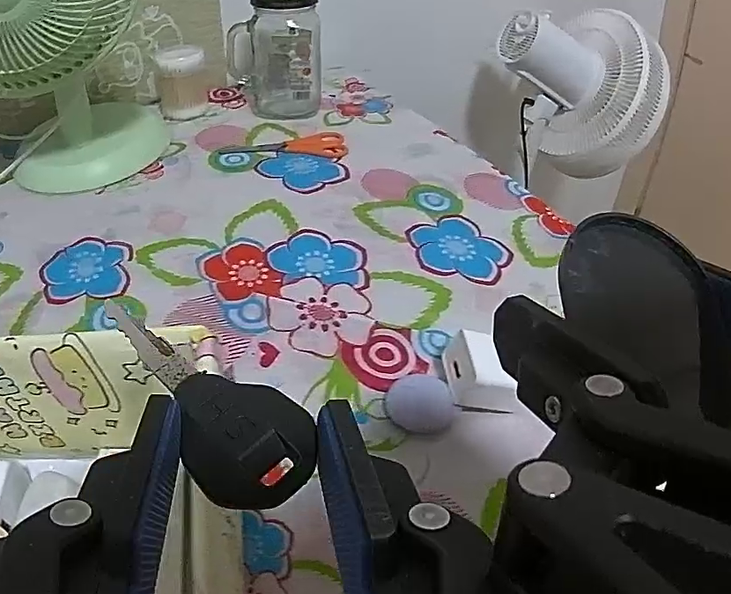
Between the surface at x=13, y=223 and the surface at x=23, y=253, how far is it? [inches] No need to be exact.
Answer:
about 2 in
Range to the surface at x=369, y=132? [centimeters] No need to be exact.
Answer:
about 56 cm
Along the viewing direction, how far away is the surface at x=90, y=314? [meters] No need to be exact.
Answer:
about 0.34 m
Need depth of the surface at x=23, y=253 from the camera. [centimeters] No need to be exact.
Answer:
about 38 cm
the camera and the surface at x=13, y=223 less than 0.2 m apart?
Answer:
no
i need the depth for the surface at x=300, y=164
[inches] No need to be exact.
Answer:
about 20 in
